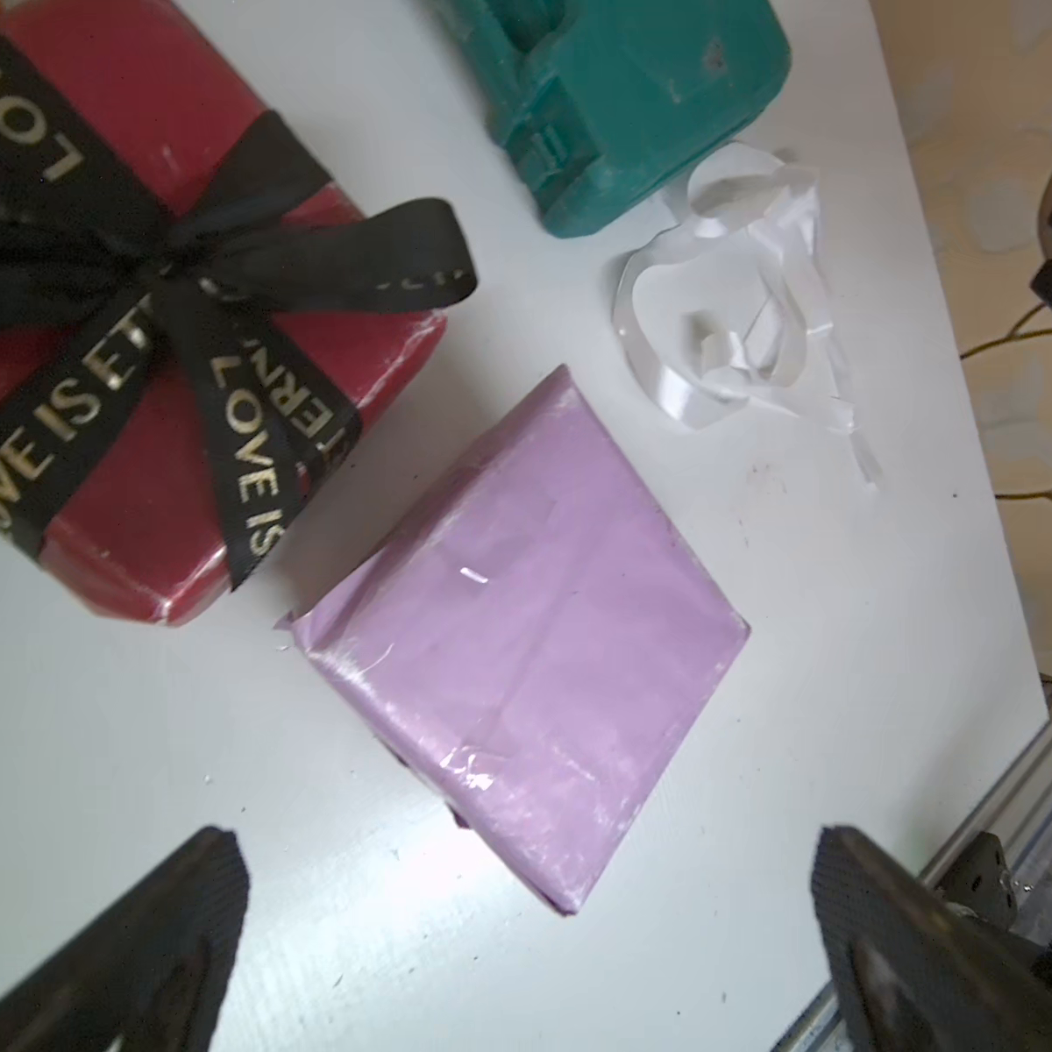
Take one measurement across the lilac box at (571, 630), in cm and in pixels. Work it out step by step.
Real span ≈ 13.2 cm
Edges: (423, 778), (675, 529)
Apparent span = √((675 − 423)² + (778 − 529)²) = 354 px
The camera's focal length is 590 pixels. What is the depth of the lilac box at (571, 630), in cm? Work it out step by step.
Depth = focal length × real span ÷ apparent span = 590 × 13.2 ÷ 354 = 22.0 cm
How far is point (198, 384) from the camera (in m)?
0.153
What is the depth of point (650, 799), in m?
0.322
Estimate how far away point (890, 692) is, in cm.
42.9
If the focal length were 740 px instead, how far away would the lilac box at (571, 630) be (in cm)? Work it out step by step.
Depth = focal length × real span ÷ apparent span = 740 × 13.2 ÷ 354 = 27.6 cm
